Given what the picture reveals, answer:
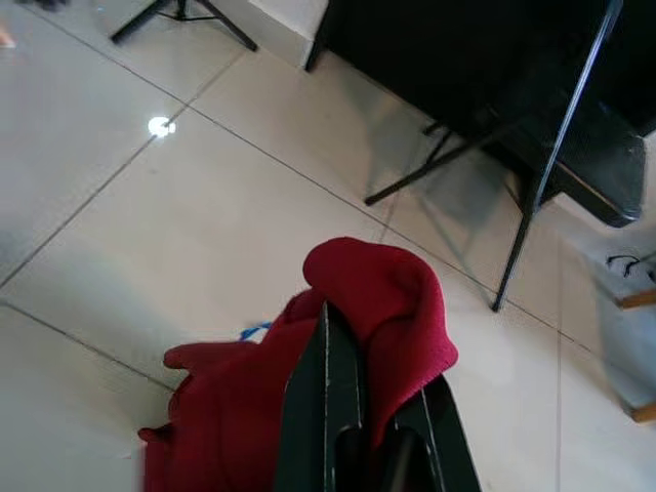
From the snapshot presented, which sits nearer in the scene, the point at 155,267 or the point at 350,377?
the point at 350,377

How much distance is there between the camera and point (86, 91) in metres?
0.90

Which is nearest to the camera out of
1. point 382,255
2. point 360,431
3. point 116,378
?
point 360,431

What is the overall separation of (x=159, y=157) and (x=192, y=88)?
9.50 inches

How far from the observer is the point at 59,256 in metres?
0.75

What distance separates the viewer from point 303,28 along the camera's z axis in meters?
1.14

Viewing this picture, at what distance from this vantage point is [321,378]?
0.240 ft

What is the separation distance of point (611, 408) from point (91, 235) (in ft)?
4.13

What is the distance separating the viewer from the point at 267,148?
1.03 meters

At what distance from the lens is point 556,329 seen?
106.9 centimetres

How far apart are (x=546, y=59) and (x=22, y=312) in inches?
44.36

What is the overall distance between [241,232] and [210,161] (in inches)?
7.35

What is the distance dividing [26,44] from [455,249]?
111.4 cm

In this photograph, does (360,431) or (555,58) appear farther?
(555,58)

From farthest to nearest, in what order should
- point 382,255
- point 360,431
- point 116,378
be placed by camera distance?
1. point 116,378
2. point 382,255
3. point 360,431

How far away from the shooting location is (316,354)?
0.08m

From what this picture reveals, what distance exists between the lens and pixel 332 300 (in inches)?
3.55

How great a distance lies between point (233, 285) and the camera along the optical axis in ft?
2.73

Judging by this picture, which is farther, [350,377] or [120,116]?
[120,116]

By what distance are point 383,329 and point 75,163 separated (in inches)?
36.85

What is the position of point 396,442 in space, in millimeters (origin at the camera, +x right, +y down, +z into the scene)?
(11, 31, 66)

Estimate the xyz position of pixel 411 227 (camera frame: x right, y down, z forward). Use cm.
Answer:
(21.4, -4.7, 109.4)

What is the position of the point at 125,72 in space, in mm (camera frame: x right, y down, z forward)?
(-474, -401, 960)
